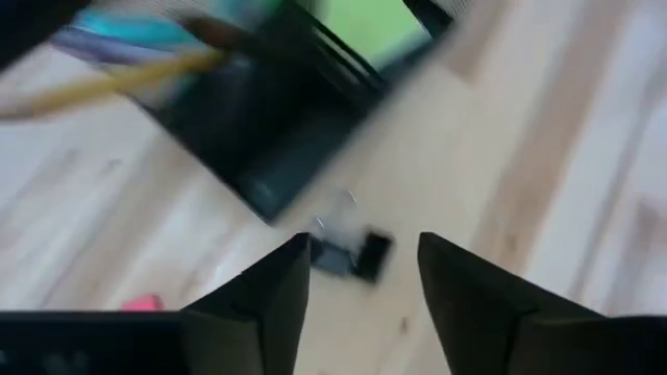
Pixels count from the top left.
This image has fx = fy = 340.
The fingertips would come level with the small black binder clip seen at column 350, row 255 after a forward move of 94 mm.
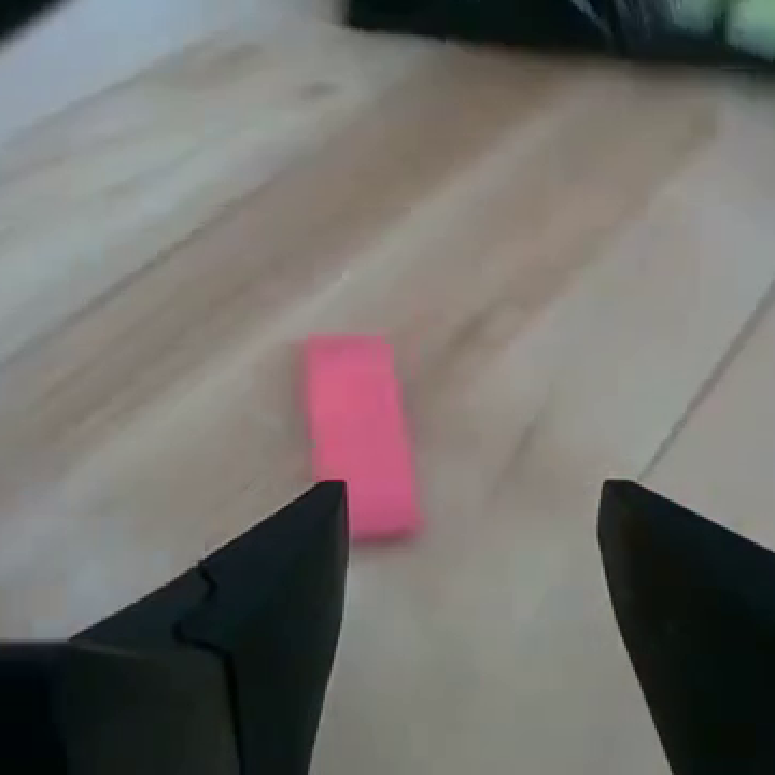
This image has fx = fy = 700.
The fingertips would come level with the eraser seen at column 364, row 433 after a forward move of 50 mm.
